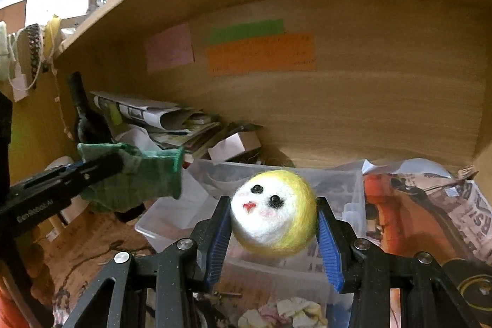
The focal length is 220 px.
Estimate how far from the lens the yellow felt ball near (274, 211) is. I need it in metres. about 0.097 m
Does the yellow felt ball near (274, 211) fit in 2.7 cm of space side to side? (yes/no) no
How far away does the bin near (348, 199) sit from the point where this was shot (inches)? about 11.9 in
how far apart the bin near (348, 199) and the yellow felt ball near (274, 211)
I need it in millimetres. about 239 mm
